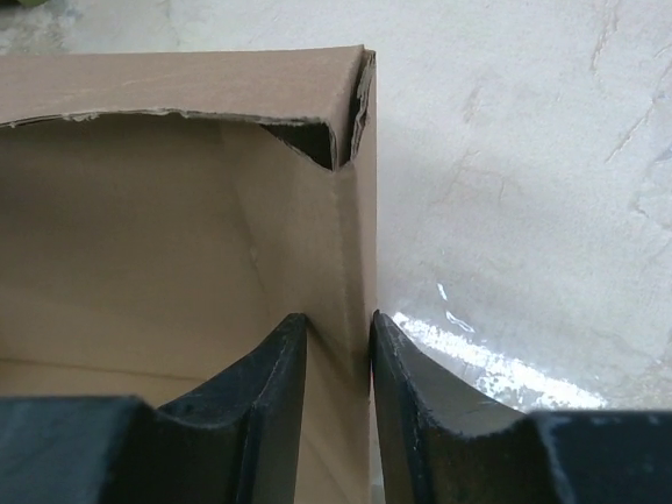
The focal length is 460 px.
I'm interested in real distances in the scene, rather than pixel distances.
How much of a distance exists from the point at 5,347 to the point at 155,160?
0.548ft

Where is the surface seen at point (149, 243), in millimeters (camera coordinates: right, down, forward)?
(-79, -3, 194)

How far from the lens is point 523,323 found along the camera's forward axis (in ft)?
0.80

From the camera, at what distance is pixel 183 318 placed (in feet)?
0.71

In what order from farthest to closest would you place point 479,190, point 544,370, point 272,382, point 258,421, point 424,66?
point 424,66 > point 479,190 > point 544,370 > point 272,382 > point 258,421

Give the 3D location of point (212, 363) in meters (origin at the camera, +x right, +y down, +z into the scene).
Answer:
(-0.063, 0.057, 0.233)

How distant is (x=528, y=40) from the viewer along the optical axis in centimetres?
28.5

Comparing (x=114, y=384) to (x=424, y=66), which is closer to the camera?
(x=114, y=384)

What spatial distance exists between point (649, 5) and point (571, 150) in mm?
109

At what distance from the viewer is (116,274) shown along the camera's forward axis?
208 mm

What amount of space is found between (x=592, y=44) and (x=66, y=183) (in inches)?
11.69

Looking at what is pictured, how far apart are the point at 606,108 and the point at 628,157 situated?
3.3cm

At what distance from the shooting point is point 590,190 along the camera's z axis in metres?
0.26

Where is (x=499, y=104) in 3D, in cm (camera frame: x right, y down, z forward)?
(9.9, -8.9, 27.7)

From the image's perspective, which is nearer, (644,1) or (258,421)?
(258,421)

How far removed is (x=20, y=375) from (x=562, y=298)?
30.0 centimetres

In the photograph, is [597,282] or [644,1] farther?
[644,1]

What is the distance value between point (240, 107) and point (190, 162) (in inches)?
2.32

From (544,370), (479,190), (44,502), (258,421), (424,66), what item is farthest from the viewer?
(424,66)

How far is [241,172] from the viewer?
0.16 metres

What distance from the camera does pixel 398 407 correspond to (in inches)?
3.00

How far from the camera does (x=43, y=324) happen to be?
234 mm

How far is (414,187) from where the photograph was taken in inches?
10.70
